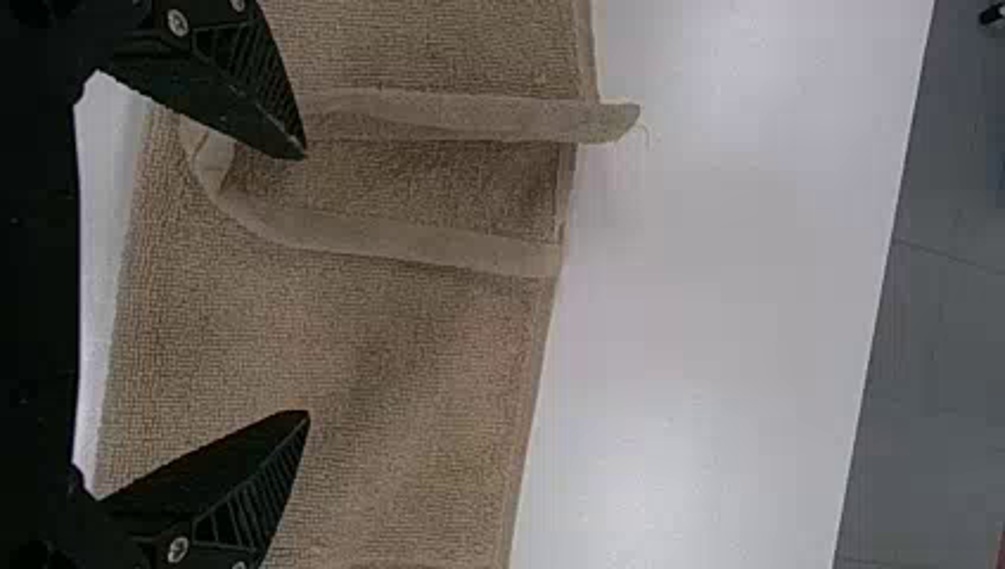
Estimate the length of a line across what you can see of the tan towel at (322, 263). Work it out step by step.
True size ≈ 17.3 cm
Opposite edges: (132, 230), (552, 305)
Size in pixels = √((552 - 132)² + (305 - 230)²) = 427 px
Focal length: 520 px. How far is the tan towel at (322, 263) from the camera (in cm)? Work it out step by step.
Distance = focal length × true size / size in pixels = 520 × 17.3 / 427 = 21.1 cm
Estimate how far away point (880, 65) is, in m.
0.296
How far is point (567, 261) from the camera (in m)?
0.251
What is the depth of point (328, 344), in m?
0.216
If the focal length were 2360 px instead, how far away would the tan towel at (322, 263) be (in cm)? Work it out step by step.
Distance = focal length × true size / size in pixels = 2360 × 17.3 / 427 = 95.6 cm
